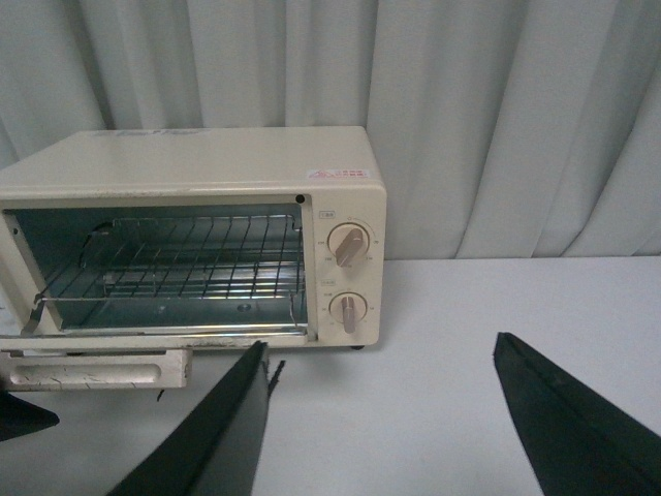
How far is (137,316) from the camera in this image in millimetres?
457

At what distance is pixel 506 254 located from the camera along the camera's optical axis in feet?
1.996

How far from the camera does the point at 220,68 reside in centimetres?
46.2

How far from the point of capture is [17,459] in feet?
1.145

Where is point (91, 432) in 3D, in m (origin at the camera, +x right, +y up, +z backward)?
(-0.218, -0.163, -0.369)

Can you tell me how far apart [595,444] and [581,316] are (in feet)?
1.691

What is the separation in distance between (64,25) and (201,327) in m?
0.363

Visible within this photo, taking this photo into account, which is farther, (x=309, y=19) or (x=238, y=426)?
(x=309, y=19)

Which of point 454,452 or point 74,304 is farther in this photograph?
point 74,304

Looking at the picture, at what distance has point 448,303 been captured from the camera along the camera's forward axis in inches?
20.74

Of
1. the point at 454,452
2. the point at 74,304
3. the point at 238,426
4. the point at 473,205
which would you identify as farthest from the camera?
the point at 473,205

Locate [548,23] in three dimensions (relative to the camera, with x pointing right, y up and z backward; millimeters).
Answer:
(225, 238, -422)

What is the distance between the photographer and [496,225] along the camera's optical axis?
0.573m

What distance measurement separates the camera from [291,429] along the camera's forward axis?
371 mm

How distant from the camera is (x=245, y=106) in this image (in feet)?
1.596

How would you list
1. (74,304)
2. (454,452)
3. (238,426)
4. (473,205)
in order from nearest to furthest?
(238,426)
(454,452)
(74,304)
(473,205)

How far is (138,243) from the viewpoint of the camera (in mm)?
542

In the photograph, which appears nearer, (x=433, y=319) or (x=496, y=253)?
(x=433, y=319)

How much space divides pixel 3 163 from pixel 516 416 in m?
0.651

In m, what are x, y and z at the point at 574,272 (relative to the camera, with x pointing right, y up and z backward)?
(0.348, -0.028, -0.584)

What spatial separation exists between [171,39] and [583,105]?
47.1 cm

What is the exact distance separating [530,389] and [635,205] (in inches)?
23.70

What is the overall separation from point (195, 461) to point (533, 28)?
0.506 metres
